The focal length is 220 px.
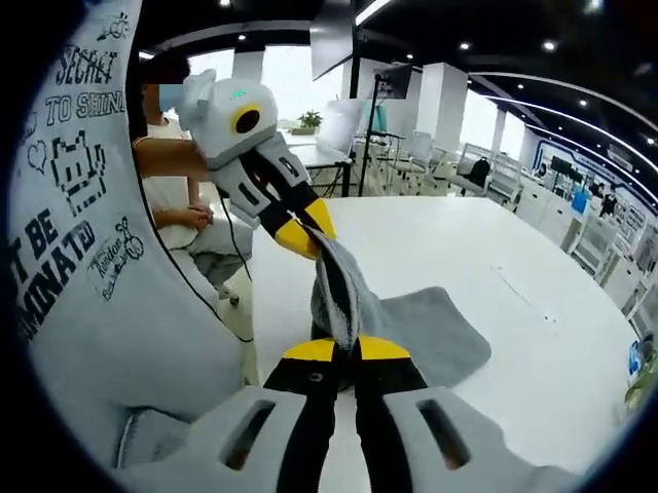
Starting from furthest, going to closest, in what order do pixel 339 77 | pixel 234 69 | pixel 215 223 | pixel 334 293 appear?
1. pixel 339 77
2. pixel 234 69
3. pixel 215 223
4. pixel 334 293

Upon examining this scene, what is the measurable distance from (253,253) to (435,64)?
15.965 feet

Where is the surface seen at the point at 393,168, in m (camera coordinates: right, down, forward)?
(0.774, -1.025, 2.971)

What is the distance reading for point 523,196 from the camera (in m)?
1.98

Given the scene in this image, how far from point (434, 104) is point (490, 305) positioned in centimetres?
439.0

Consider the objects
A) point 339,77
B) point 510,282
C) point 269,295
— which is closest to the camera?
point 269,295

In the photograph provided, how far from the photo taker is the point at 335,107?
0.84 m

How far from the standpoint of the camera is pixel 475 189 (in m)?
2.23

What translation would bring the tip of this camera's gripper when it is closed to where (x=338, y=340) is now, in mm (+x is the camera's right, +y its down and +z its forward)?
(-12, -2, -21)

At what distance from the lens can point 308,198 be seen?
0.20m

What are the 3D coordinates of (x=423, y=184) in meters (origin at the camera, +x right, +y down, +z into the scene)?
(1.439, -0.958, 3.487)

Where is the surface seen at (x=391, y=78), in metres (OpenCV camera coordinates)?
(0.452, -1.418, 1.490)

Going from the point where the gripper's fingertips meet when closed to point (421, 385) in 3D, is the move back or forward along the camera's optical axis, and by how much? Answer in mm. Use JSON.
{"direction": "back", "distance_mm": 68}

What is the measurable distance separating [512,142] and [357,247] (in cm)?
648.2

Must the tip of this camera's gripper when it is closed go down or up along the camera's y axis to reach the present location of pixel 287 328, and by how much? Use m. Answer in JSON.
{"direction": "down", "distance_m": 0.085}

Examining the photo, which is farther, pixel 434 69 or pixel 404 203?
pixel 434 69

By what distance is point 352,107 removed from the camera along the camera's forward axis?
73.1 centimetres

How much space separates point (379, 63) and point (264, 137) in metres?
5.14

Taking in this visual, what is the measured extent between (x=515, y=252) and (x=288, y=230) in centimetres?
74.6

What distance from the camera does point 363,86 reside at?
149.09 inches

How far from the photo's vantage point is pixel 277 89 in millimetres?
3450

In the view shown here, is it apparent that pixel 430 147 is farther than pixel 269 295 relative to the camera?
Yes

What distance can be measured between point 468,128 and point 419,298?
5.52 metres

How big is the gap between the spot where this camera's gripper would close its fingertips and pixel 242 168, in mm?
168

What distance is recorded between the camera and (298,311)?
0.35m

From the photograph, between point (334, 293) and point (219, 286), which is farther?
point (219, 286)

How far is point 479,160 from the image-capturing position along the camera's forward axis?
2235 millimetres
